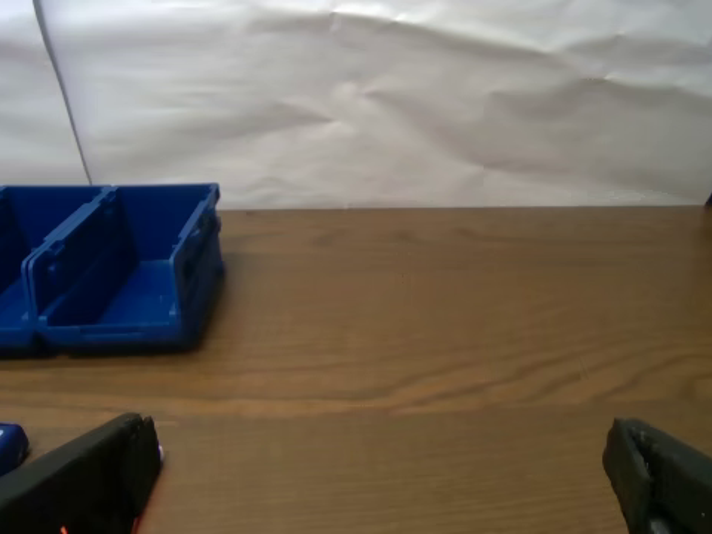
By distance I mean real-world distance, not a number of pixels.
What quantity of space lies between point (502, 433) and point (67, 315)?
326mm

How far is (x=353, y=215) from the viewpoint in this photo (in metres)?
0.607

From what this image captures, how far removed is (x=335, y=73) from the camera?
1.755 ft

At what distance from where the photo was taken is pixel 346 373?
361 millimetres

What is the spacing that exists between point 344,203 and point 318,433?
358 mm

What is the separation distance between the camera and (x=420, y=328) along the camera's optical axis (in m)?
0.406

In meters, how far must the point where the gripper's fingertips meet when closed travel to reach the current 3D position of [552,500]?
0.222

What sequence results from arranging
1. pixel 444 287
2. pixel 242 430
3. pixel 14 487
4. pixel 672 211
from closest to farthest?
pixel 14 487
pixel 242 430
pixel 444 287
pixel 672 211

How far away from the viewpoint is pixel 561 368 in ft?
1.186

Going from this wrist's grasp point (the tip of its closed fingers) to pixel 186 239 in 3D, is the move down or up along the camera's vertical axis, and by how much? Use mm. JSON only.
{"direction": "up", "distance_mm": 52}

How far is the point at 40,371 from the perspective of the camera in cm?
36.9

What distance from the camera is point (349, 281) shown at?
47.4 cm

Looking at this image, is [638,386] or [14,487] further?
[638,386]

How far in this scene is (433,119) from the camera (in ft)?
1.852

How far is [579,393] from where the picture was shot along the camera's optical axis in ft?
1.109

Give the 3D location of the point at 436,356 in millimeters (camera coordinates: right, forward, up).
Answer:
(64, 376, -70)

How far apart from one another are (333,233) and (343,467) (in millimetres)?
319

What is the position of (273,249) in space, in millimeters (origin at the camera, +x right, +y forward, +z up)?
(-87, 530, 18)

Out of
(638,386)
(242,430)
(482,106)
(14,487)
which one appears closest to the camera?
(14,487)

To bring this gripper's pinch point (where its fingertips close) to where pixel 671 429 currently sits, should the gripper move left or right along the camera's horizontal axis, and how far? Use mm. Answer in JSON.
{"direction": "right", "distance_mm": 204}

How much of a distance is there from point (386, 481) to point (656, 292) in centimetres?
33.8

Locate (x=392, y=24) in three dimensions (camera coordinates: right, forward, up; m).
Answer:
(0.039, 0.512, 0.256)

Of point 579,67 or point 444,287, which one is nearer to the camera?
point 444,287

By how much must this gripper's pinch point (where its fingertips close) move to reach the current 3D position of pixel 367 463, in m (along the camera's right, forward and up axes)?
(0.001, 0.192, -0.087)

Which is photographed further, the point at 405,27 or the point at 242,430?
the point at 405,27

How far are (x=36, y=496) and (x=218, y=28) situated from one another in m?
0.529

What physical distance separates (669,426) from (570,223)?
329mm
